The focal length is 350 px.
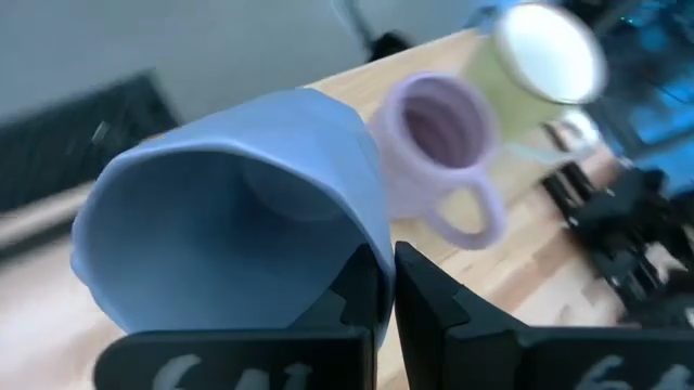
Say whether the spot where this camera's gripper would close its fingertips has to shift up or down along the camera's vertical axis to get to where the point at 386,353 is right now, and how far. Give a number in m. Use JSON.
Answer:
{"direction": "down", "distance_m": 0.172}

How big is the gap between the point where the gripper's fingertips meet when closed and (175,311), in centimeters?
7.4

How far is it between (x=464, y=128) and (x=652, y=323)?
0.815 feet

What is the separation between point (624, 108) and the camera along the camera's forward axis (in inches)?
73.38

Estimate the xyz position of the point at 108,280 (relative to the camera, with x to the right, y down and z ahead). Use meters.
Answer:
(-0.072, 0.024, 0.103)

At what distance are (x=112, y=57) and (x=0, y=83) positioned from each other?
1.132ft

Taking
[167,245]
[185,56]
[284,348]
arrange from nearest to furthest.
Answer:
1. [284,348]
2. [167,245]
3. [185,56]

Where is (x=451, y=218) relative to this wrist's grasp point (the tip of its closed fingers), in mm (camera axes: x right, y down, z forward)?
(88, 0, 232)

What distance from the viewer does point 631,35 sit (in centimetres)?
207.4

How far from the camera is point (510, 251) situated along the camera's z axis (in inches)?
20.72

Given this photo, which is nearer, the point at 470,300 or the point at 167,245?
the point at 470,300

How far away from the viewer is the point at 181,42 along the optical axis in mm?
1397

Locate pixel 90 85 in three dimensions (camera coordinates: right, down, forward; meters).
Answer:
(-0.947, -0.414, 1.264)

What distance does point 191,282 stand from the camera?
0.133 metres

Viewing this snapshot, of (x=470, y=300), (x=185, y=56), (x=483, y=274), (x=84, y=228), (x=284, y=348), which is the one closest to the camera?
(x=284, y=348)

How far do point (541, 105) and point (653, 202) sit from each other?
0.371 meters

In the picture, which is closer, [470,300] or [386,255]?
[470,300]

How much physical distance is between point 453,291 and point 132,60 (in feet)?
5.288

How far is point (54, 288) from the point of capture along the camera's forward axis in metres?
0.355

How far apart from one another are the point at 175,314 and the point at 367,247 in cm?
7.3

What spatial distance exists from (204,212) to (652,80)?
2666 mm

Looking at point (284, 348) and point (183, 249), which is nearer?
point (284, 348)

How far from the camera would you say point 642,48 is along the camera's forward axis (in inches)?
81.16

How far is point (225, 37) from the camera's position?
1456 mm

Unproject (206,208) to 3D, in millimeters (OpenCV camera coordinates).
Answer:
(-62, 4, 151)

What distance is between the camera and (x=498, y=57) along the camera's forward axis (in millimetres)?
264

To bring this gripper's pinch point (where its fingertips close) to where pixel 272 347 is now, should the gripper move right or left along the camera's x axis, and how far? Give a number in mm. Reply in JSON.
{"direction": "left", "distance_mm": 18}
